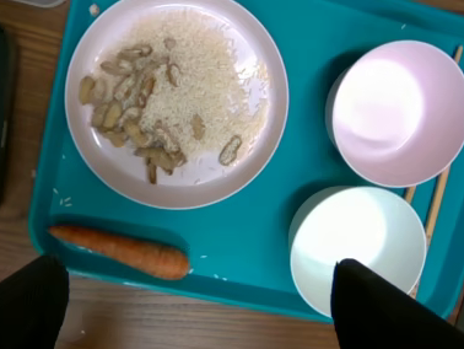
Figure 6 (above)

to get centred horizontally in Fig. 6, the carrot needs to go right.
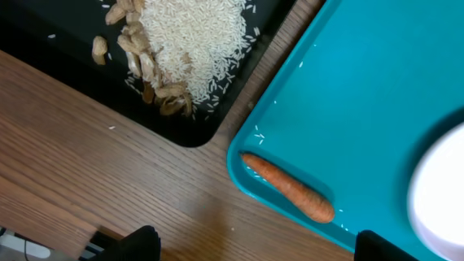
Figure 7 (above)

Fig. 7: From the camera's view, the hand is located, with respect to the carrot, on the left.
